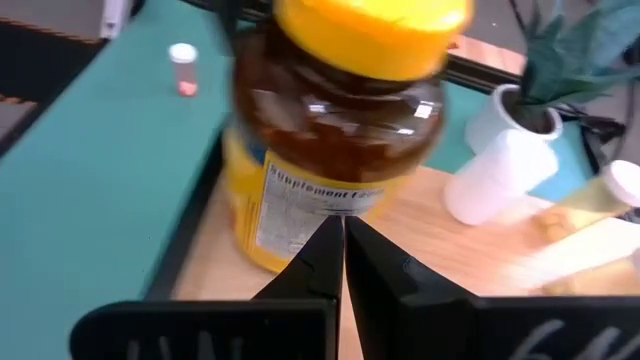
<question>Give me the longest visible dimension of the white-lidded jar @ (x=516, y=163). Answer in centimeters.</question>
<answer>6.3 cm</answer>
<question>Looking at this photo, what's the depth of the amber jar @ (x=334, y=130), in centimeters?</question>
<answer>10.4 cm</answer>
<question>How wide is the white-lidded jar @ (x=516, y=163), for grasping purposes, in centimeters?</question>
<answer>3.2 cm</answer>
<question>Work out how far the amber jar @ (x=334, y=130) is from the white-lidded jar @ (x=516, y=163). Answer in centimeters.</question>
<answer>11.3 cm</answer>
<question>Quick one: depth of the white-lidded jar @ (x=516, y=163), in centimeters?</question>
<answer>16.4 cm</answer>
